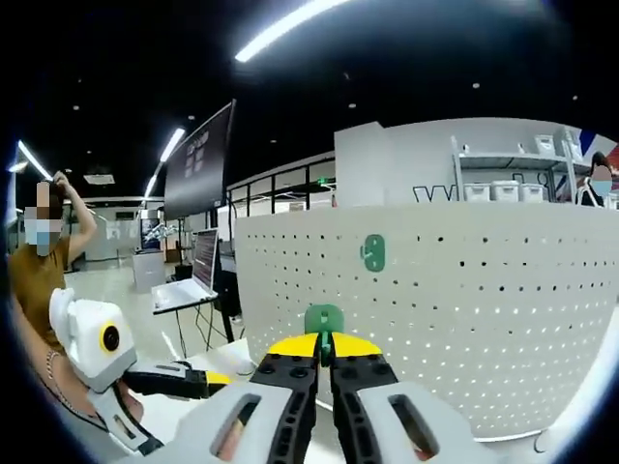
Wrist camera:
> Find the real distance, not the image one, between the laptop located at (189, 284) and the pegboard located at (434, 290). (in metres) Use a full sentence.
The distance from the laptop located at (189, 284) to the pegboard located at (434, 290) is 0.931 metres.
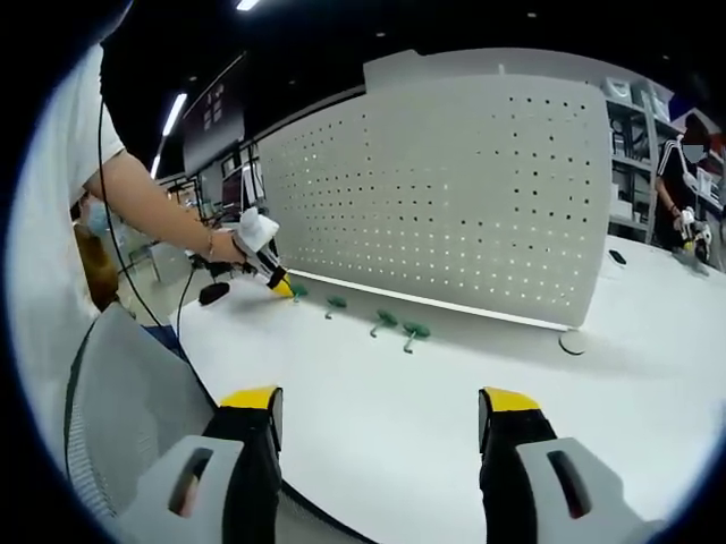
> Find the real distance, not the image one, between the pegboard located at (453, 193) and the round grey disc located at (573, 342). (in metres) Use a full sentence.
The distance from the pegboard located at (453, 193) to the round grey disc located at (573, 342) is 0.296 metres.
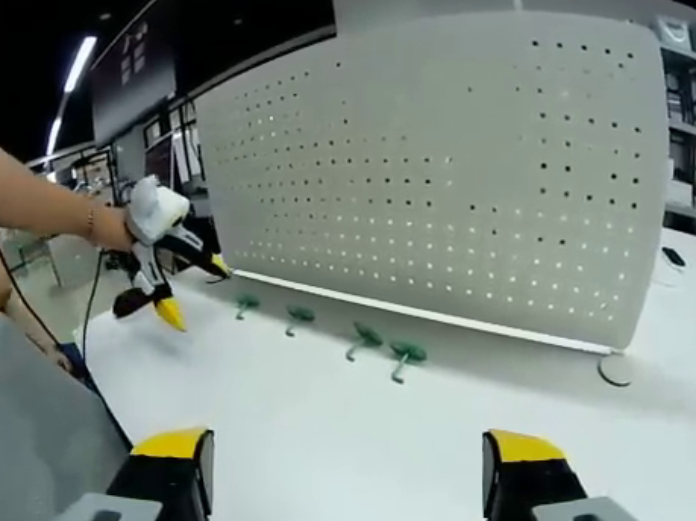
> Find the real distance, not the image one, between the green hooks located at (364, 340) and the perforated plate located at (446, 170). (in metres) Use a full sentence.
The distance from the green hooks located at (364, 340) to the perforated plate located at (446, 170) is 0.222 metres.
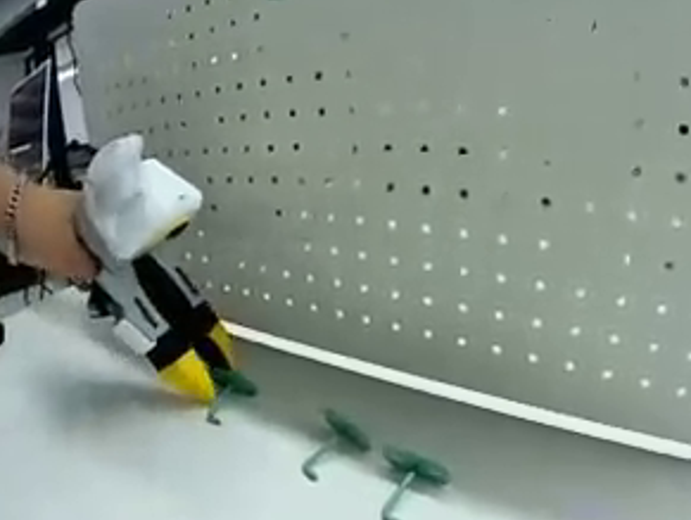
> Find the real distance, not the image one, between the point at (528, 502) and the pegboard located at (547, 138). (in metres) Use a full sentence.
The distance from the point at (528, 502) to the pegboard located at (547, 138) is 0.208 metres.
